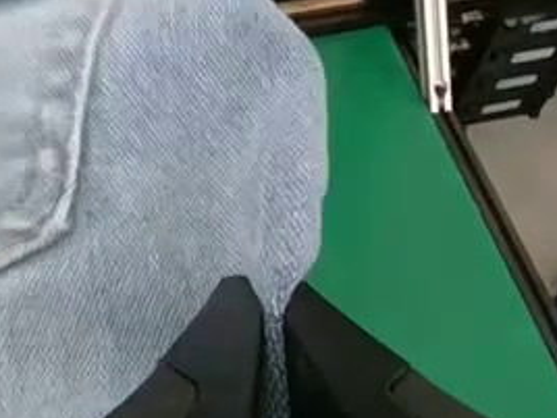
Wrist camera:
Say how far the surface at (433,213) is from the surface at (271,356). about 48 cm
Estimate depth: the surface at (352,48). about 64 cm
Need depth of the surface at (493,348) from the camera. about 51 cm
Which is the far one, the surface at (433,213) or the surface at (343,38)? the surface at (343,38)
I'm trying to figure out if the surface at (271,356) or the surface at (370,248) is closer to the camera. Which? the surface at (271,356)
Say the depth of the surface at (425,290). about 52 cm
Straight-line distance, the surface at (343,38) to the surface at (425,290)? about 26 cm
